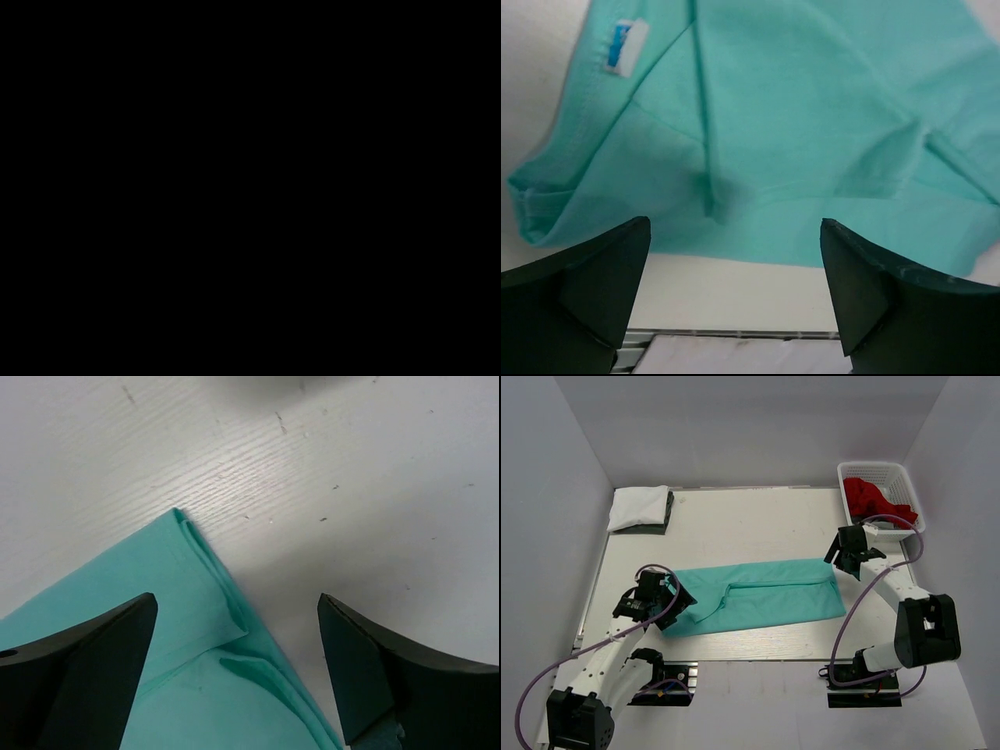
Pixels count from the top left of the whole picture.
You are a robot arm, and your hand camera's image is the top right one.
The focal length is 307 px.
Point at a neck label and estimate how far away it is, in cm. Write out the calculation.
Pixel: (626, 45)
Endpoints: (618, 74), (634, 20)
Span in the image = sqrt((634 - 618)^2 + (74 - 20)^2) = 56 px
True span: about 2.6 cm
Distance = focal length * true span / span in the image = 307 * 2.6 / 56 = 14.3 cm
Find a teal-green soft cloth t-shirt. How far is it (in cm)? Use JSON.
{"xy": [813, 118], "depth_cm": 21.3}
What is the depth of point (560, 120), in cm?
14.7
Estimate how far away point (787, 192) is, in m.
0.238
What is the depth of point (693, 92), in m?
0.168
